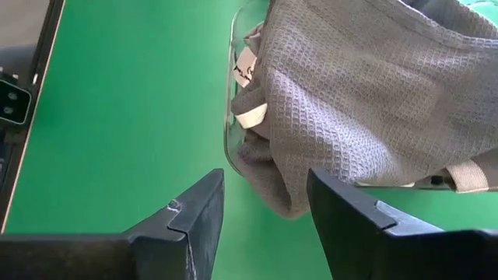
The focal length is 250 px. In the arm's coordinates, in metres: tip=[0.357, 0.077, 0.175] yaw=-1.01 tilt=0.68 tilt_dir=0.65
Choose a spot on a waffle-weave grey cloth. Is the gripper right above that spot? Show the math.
Waffle-weave grey cloth: pixel (366, 101)
Going straight down, the gripper lands at: (271, 197)
Error right in the picture: about 0.070 m
Error up in the picture: about 0.067 m
Picture right, in the arm's axes = (cos(yaw), sin(yaw)) = (cos(-1.01), sin(-1.01)) = (0.532, -0.847)
Picture up, in the arm's axes = (-sin(yaw), cos(yaw)) = (0.847, 0.532)
Move = error right * picture right + error up * picture up = 0.070 * (0.532, -0.847) + 0.067 * (0.847, 0.532) = (0.094, -0.024) m
Target = tip + move = (0.357, 0.077) + (0.094, -0.024) = (0.451, 0.053) m
Length of the move = sqrt(0.094^2 + (-0.024)^2) = 0.097 m
Lined up (within 0.02 m)? 0.097 >= 0.02, so no
